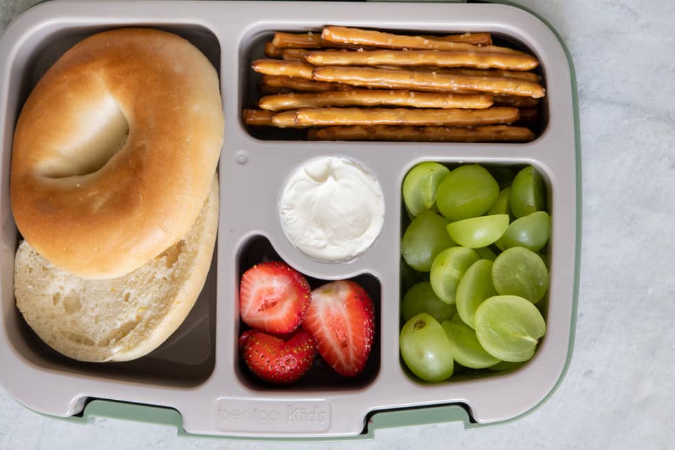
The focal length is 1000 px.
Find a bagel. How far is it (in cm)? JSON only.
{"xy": [115, 151], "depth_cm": 36.1}
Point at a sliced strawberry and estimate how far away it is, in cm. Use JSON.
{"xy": [341, 325], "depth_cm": 35.5}
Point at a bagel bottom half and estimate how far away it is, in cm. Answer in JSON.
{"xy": [117, 299], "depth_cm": 35.3}
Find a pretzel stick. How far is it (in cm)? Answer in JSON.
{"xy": [393, 115], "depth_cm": 35.6}
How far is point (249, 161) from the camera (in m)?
0.355
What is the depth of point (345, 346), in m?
0.355
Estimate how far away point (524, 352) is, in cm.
33.7
